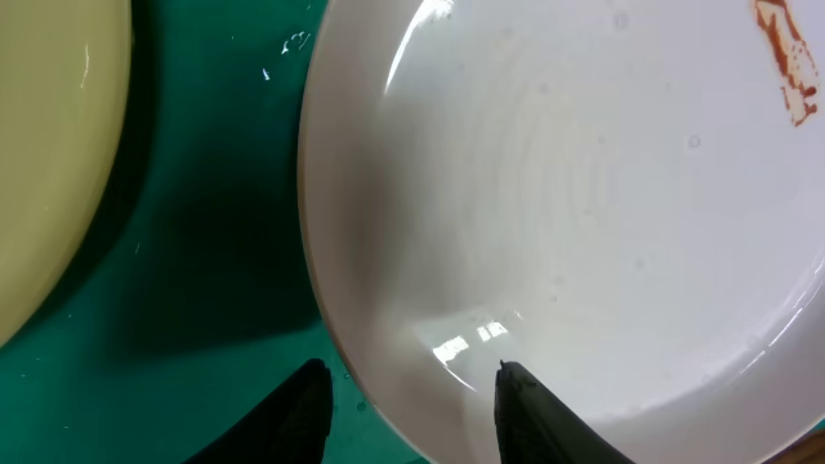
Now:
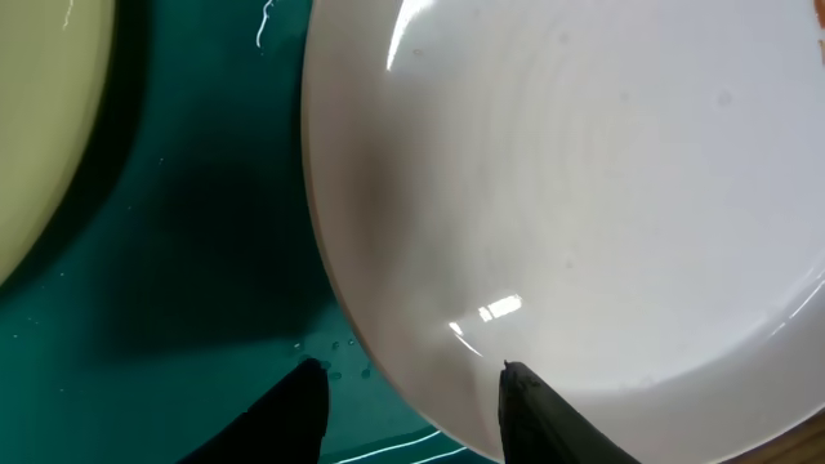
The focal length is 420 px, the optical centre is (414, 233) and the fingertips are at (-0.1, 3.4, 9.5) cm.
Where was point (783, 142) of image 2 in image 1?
[753, 182]
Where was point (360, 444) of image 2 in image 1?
out of view
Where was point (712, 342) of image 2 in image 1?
[694, 370]
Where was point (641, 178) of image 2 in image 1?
[622, 212]
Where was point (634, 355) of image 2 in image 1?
[620, 379]
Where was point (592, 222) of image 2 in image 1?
[576, 250]
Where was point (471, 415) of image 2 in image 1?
[460, 447]
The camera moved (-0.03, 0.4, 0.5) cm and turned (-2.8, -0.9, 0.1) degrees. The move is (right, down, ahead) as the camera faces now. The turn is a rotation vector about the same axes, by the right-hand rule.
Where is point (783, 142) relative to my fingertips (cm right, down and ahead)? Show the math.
Same point in image 1: (753, 182)
Lens distortion: small
Without the rotation = (753, 182) rotated by (2.8, 0.9, -0.1) degrees = (766, 160)
Disparity in y = 160 − 142 = 18 px
Pixels from centre = 160 − 233 = -73 px
Depth = (focal length × move down − pixels from centre × move ahead) / disparity = (420 × 0.4 − (-73) × 0.5) / 18 = (168 − (-36.5)) / 18 = 204.5 / 18 = 11.4 cm
Right of the camera ≈ 10.2 cm
Down from the camera ≈ -2.5 cm
From the fingertips = (right, down, depth) − fingertips = (10.2, -2.5, 11.4) − (-0.1, 3.4, 9.5) = (10.3, -5.9, 1.9) cm
Is that point where the fingertips would close? no
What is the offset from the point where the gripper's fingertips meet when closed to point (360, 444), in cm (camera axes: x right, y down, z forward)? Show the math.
Same point in image 1: out of view, so can't triangulate
Estimated depth ≈ 12.2 cm
Right of the camera = (x − centre x) × depth / focal length = (360 − 414) × 12.2 / 420 = -1.6 cm
Down from the camera = (y − centre y) × depth / focal length = (444 − 233) × 12.2 / 420 = 6.1 cm
From the fingertips = (right, down, depth) − fingertips = (-1.6, 6.1, 12.2) − (-0.1, 3.4, 9.5) = (-1.5, 2.7, 2.7) cm
Is that point where the fingertips would close? no
